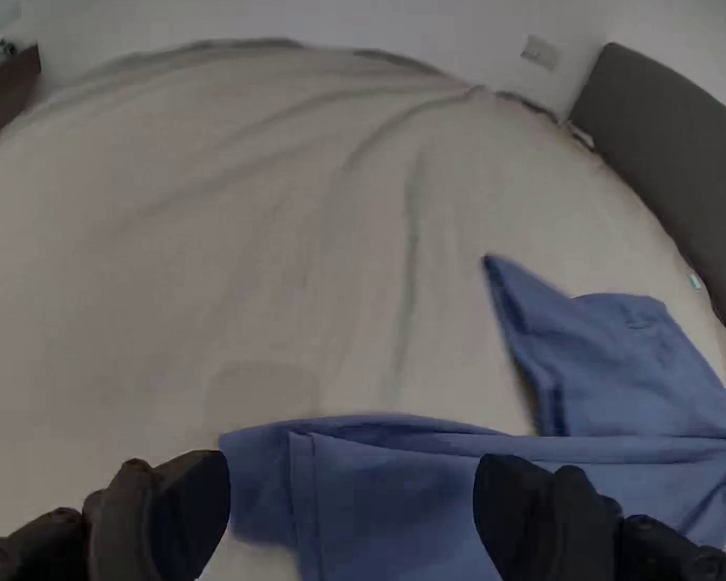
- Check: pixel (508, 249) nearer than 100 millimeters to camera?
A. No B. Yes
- A
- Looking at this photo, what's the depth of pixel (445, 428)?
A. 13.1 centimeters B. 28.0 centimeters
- A
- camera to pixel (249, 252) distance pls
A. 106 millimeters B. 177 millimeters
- B
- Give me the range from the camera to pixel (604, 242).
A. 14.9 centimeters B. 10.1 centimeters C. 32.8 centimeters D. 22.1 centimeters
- C
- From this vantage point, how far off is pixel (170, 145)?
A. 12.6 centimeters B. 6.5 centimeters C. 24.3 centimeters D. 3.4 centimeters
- C
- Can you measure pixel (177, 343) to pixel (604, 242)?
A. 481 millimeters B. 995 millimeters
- A
